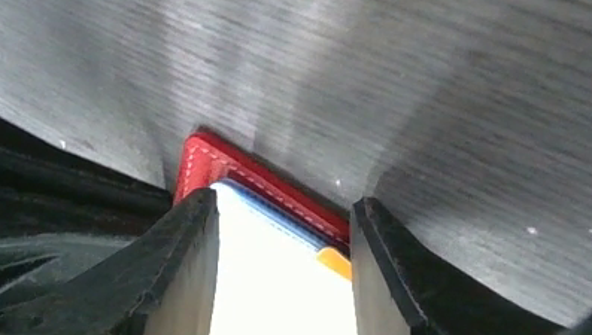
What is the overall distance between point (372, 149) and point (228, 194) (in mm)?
45

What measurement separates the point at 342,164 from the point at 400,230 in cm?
3.6

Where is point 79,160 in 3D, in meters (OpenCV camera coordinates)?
(-0.056, -0.002, 0.168)

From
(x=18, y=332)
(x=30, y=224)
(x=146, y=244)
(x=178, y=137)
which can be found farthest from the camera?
(x=178, y=137)

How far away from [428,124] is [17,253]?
3.97 inches

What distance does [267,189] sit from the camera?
16.4 cm

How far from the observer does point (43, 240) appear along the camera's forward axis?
15.0 centimetres

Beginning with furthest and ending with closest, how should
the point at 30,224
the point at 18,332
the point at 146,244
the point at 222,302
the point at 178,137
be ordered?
the point at 222,302 > the point at 178,137 > the point at 30,224 > the point at 146,244 > the point at 18,332

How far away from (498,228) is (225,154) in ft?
0.226

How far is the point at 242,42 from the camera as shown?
0.483 ft

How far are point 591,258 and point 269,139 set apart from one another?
0.249 feet

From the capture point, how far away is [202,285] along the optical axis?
0.395 ft

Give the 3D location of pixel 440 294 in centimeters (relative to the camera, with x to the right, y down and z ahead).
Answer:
(1.9, 1.7, 8.6)

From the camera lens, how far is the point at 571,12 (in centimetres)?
10.6

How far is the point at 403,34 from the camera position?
0.408 ft

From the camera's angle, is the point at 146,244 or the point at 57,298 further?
the point at 146,244

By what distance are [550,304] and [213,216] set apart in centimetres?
7.4

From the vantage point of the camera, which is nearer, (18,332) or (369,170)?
(18,332)

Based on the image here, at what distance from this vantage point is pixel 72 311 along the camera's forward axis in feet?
0.254

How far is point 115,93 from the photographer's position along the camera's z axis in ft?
0.598

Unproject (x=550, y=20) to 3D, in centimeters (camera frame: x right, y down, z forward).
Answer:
(4.3, -2.5, 10.8)

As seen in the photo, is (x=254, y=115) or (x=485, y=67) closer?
(x=485, y=67)

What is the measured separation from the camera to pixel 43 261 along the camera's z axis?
0.160 metres
